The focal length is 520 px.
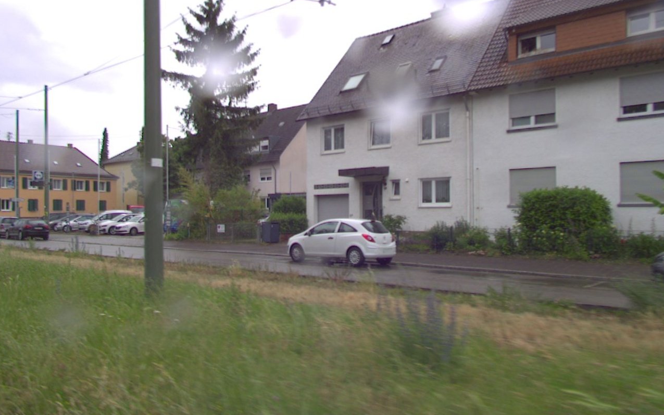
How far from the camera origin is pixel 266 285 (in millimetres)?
10434

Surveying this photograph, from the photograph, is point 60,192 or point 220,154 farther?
point 60,192

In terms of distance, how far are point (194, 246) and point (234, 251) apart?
5.25 m

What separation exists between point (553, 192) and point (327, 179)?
39.0 feet

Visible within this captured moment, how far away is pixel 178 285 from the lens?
27.3 feet

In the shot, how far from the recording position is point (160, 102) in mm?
7741

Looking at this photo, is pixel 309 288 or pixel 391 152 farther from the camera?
pixel 391 152

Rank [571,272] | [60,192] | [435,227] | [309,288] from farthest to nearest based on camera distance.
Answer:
[60,192], [435,227], [571,272], [309,288]

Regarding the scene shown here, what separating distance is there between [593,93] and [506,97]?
315 centimetres

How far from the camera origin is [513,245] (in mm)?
18322

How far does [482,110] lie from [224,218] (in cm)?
1564

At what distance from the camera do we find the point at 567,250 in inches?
662

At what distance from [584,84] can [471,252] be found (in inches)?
285

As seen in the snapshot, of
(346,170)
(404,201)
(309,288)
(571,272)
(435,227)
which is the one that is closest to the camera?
(309,288)

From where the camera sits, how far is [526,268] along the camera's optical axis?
1528cm

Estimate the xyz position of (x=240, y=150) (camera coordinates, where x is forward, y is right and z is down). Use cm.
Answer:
(3054, -541, -328)

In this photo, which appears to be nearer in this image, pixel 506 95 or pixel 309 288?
pixel 309 288

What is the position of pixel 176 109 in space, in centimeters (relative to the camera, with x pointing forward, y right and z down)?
(3049, -924, -569)

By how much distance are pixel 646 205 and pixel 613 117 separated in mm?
3140

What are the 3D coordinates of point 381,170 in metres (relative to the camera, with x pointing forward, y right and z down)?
(23.96, 2.26, -1.64)

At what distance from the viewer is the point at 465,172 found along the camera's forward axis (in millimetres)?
21995

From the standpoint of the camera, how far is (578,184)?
63.1ft

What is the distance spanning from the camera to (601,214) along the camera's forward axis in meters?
17.2
